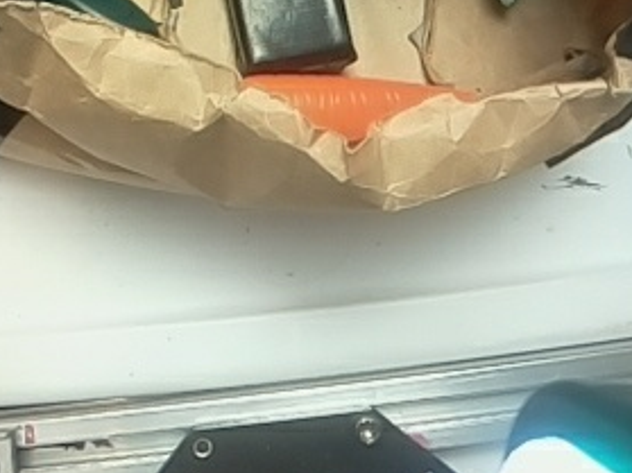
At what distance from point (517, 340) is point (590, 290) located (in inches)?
1.34

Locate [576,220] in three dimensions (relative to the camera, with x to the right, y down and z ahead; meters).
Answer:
(0.100, -0.006, 0.301)

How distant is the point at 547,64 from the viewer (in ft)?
0.972

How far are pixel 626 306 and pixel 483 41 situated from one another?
4.55 inches

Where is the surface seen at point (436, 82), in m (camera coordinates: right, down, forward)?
(0.047, -0.060, 0.296)

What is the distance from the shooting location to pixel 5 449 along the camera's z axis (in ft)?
0.880

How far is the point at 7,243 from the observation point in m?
0.274

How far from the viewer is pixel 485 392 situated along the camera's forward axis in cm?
29.7

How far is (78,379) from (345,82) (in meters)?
0.149

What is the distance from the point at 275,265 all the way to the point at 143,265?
0.163 feet

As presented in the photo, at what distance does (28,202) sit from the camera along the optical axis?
27.5 centimetres

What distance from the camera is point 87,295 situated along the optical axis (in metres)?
0.277

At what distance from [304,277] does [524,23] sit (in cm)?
13.0

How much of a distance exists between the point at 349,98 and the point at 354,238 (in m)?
0.053

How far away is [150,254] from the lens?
11.02 inches

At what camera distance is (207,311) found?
0.926 ft

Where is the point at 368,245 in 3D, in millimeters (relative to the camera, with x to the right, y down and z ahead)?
(20, 4, 290)

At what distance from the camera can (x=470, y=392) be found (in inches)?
11.67
